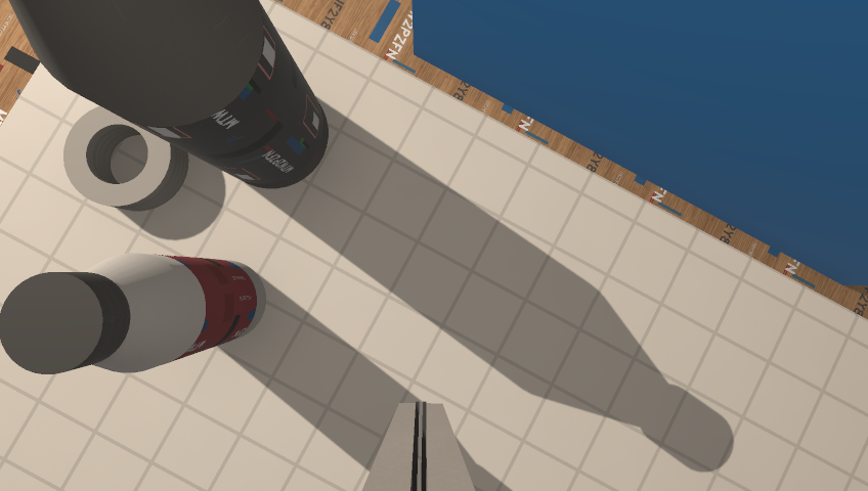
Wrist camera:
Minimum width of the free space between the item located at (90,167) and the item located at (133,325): 4 cm
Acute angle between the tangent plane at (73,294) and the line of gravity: 90°
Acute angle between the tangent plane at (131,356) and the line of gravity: 21°
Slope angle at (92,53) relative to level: 63°
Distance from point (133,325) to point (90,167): 14 cm
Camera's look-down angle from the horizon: 86°
